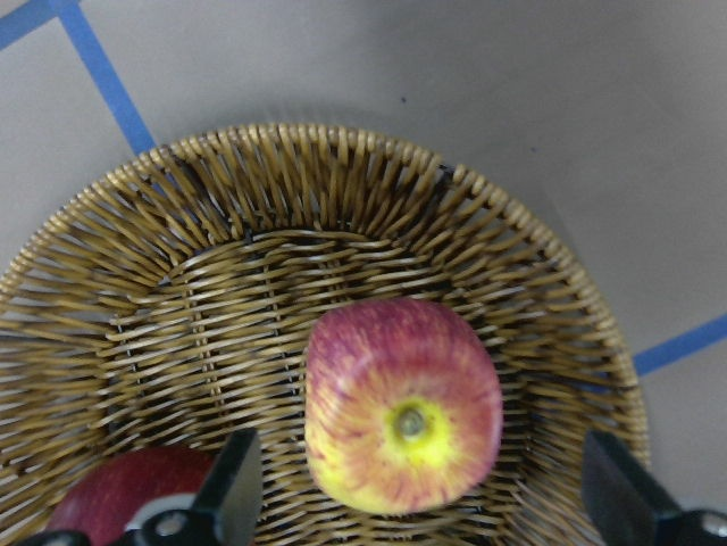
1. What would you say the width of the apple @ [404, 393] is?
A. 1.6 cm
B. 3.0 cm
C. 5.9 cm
C
